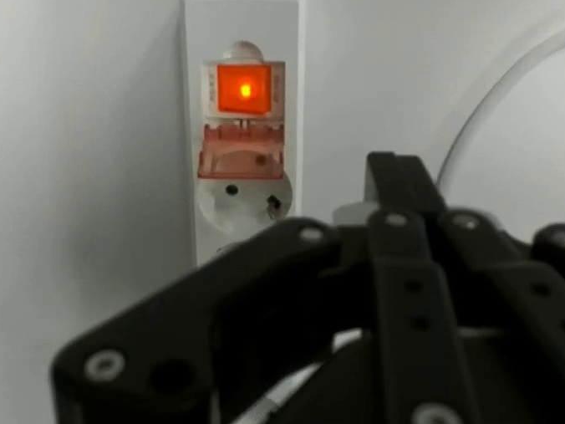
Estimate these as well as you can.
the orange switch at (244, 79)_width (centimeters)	2.2
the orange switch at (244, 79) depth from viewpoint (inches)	9.8
